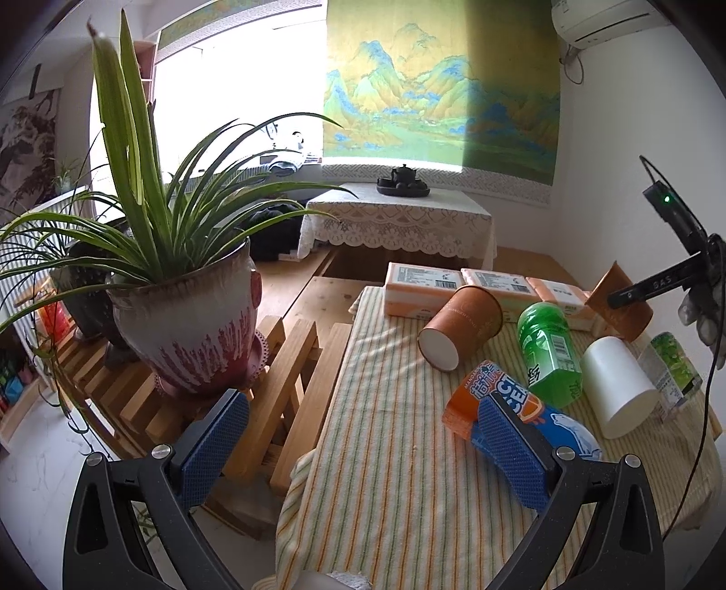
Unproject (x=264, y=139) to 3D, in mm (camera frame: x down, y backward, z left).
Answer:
(-1440, -1933, 854)

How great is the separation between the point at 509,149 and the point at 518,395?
1.700 metres

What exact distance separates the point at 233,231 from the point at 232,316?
0.104 meters

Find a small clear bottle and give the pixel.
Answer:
(672, 368)

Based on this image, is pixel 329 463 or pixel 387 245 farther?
pixel 387 245

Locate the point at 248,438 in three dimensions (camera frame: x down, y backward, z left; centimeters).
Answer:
(12.4, -23.0, 11.1)

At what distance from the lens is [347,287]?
1089 mm

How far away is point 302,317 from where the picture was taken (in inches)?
35.59

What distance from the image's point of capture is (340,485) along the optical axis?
0.178 meters

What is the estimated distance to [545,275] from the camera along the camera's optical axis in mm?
1293

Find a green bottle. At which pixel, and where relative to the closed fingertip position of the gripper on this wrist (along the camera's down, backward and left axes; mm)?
(549, 350), offset (5, -99, -182)

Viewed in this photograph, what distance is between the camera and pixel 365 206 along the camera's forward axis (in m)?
0.986

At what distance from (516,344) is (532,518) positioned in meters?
0.229

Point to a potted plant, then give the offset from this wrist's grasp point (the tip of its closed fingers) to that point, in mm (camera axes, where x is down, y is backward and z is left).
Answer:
(186, 318), offset (-28, -52, 137)

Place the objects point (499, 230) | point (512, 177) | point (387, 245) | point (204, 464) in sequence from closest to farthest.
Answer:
point (204, 464), point (387, 245), point (512, 177), point (499, 230)

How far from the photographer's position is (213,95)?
1.514 m

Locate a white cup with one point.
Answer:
(617, 386)

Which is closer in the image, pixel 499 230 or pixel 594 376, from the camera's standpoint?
pixel 594 376

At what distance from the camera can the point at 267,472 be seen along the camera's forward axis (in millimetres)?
215

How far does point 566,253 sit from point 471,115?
3.322 feet

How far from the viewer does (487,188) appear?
1470 millimetres
